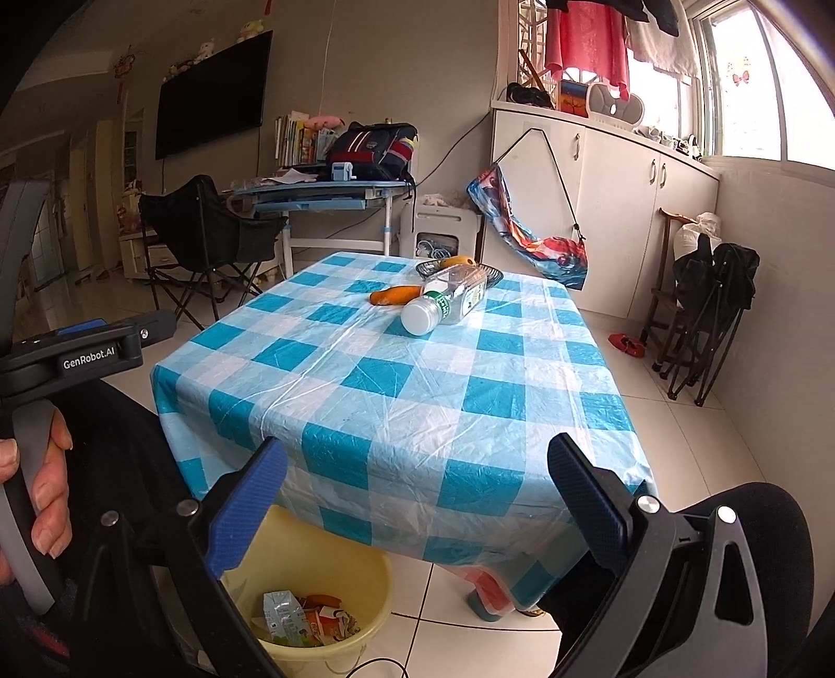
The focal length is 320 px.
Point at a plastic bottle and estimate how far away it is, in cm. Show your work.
Location: (453, 290)
Edges: (425, 281), (462, 318)
Size in the image = sqrt((462 - 425)^2 + (318 - 281)^2) = 52 px
Physical size: about 6.5 cm
Depth = focal length * physical size / size in the image = 320 * 6.5 / 52 = 40.0 cm
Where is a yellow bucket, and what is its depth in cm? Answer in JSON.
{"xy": [294, 556], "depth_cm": 36.3}
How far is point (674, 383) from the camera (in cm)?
104.9
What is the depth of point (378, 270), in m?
0.589
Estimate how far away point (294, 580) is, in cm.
37.5
